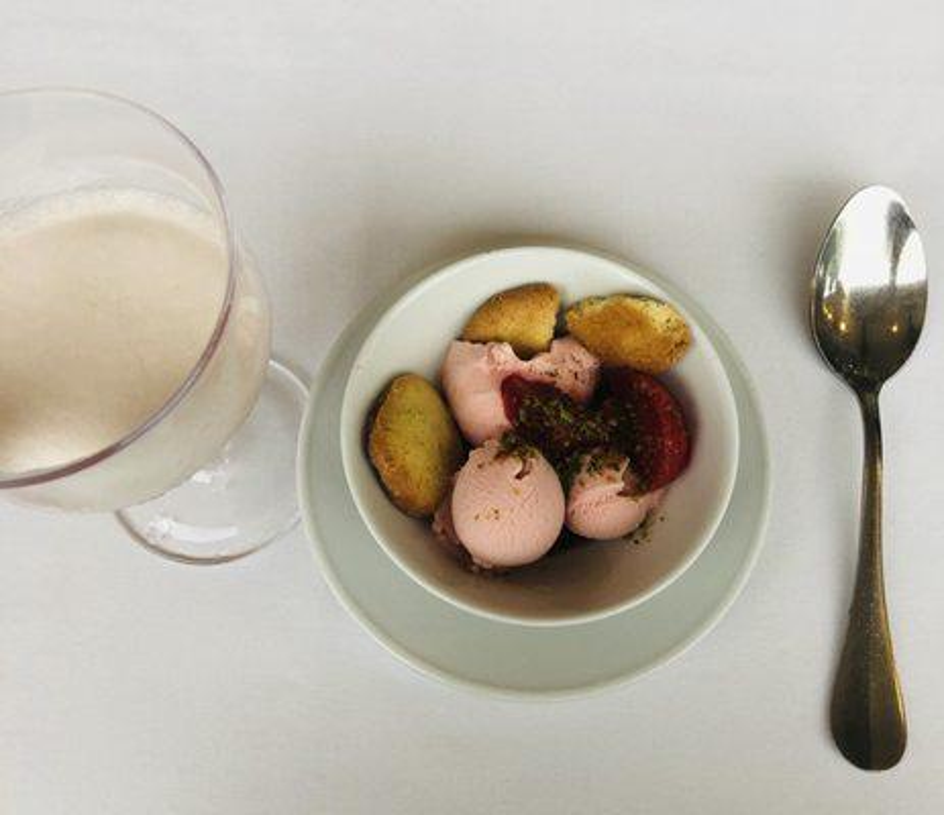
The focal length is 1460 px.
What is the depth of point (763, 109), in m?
0.487
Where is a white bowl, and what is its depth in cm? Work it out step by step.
Position in the image: (578, 565)
Edges: (390, 308), (679, 573)
Size in the image = sqrt((679 - 390)^2 + (573 - 308)^2) = 392 px
Physical size ≈ 11.4 cm
Distance from the camera = focal length * physical size / size in the image = 1460 * 11.4 / 392 = 42.5 cm
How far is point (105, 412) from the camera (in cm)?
39.0
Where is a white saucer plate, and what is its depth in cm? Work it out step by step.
Position in the image: (502, 640)
Edges: (310, 538), (743, 583)
Size in the image = sqrt((743 - 310)^2 + (583 - 538)^2) = 435 px
Physical size ≈ 13.0 cm
Distance from the camera = focal length * physical size / size in the image = 1460 * 13.0 / 435 = 43.6 cm
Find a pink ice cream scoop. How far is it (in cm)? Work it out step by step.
Position in the image: (502, 363)
Edges: (447, 394), (598, 361)
Size in the image = sqrt((598 - 447)^2 + (394 - 361)^2) = 155 px
Physical size ≈ 4.7 cm
Distance from the camera = focal length * physical size / size in the image = 1460 * 4.7 / 155 = 44.3 cm
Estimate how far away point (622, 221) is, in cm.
47.8
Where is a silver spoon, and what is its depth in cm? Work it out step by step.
Position in the image: (865, 359)
Edges: (869, 188), (869, 767)
Size in the image = 767 - 188 = 579 px
Physical size ≈ 18.3 cm
Distance from the camera = focal length * physical size / size in the image = 1460 * 18.3 / 579 = 46.1 cm
